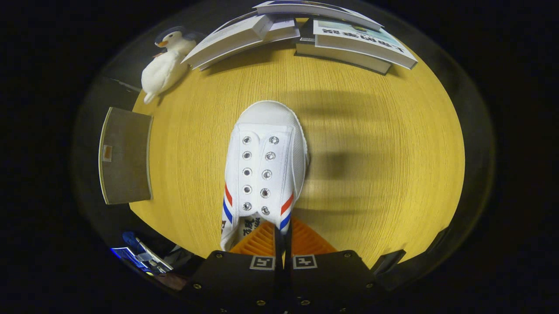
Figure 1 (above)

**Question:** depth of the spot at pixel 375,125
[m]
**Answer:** 0.160

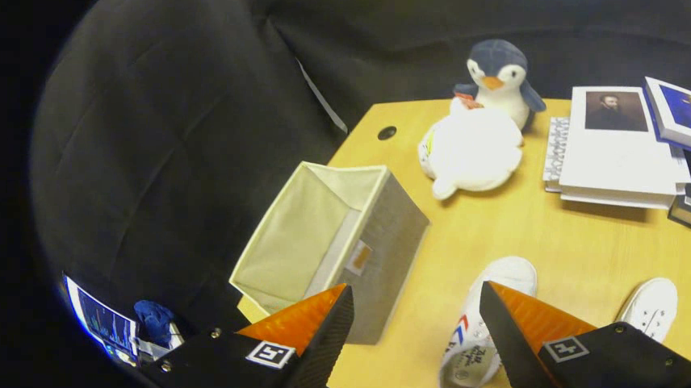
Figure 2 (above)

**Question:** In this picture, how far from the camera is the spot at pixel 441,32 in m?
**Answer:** 0.502

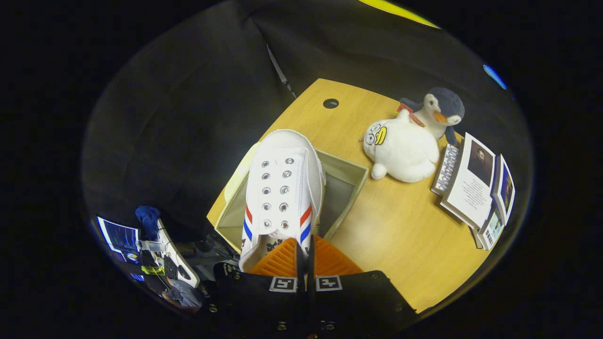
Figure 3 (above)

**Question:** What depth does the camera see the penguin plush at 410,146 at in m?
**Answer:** 0.267

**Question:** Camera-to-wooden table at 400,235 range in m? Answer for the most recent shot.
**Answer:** 0.312

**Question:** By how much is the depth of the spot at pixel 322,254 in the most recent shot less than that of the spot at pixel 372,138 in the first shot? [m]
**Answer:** 0.059

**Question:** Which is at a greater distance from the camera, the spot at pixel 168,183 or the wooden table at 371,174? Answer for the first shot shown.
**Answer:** spot at pixel 168,183

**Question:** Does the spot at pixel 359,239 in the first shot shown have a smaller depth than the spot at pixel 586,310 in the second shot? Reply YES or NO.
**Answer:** YES

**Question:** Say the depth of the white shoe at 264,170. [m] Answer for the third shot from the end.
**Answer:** 0.125

